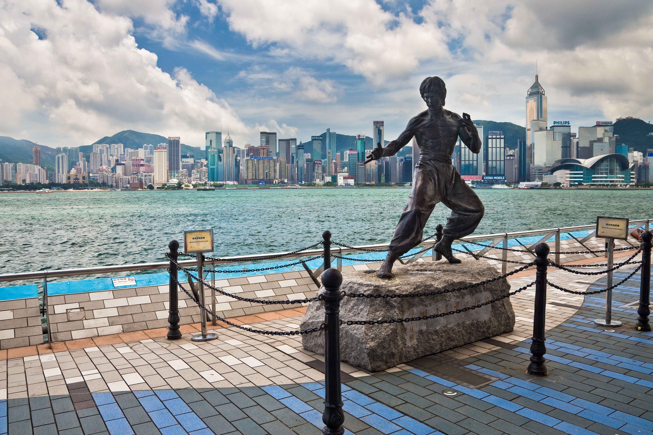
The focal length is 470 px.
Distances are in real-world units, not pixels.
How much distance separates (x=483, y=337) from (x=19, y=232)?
44497 mm

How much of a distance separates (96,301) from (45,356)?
131cm

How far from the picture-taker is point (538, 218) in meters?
51.0

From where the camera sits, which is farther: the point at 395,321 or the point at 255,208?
the point at 255,208

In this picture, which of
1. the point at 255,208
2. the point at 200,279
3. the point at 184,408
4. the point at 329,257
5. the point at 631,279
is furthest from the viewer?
the point at 255,208

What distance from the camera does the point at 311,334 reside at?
233 inches

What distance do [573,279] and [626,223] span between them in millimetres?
3924

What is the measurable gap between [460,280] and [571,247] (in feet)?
33.9

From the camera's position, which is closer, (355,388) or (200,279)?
(355,388)

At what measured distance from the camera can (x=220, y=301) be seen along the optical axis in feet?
25.7

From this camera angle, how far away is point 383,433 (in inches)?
150

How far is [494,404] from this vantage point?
14.2 feet

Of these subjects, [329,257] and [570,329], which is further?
[329,257]

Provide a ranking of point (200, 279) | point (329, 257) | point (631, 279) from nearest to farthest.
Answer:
point (200, 279) → point (329, 257) → point (631, 279)

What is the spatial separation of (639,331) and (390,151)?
4369mm

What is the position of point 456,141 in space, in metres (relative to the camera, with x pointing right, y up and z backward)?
(1.82, 1.06, -6.54)

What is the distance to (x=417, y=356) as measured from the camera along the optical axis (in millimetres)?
5625

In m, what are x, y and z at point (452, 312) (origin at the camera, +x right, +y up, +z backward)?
(1.32, -0.99, -4.89)

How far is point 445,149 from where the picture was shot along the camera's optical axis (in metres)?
6.66

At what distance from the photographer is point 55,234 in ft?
126

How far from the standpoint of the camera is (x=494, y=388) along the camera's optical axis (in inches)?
185

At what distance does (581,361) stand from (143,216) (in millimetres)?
56532

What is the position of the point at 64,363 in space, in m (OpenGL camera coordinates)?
(-3.09, -1.72, -5.51)
